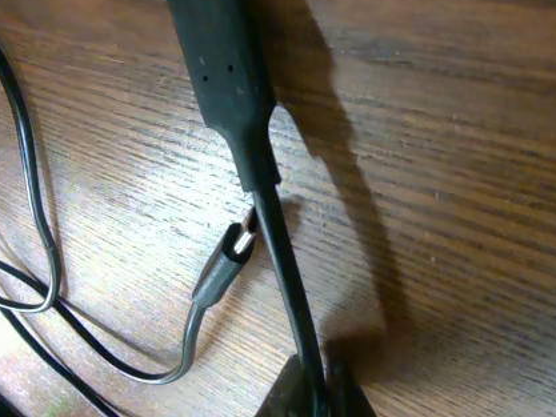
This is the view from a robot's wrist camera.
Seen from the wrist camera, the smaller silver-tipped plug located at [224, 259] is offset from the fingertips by 2.1 centimeters to the left.
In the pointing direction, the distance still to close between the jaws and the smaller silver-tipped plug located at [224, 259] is 1.0 centimeters.
